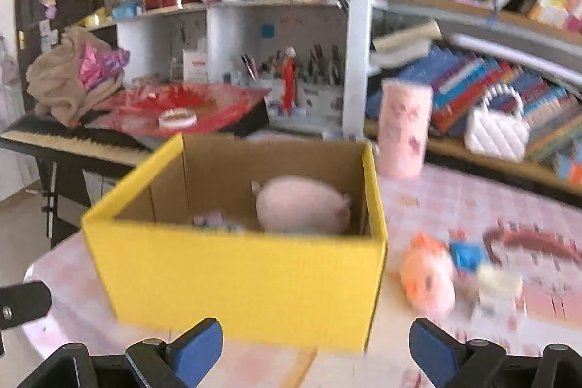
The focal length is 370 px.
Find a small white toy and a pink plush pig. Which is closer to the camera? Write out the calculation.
Small white toy: pixel (498, 291), depth ≈ 33.2 cm
Pink plush pig: pixel (303, 203), depth ≈ 39.7 cm
Comparison: 33.2 < 39.7
Closer: small white toy
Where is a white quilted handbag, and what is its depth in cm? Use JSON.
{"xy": [495, 126], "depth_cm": 61.0}
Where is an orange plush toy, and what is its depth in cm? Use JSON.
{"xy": [427, 277], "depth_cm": 33.4}
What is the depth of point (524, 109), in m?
0.61
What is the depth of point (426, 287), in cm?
33.1
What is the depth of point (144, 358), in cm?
8.2
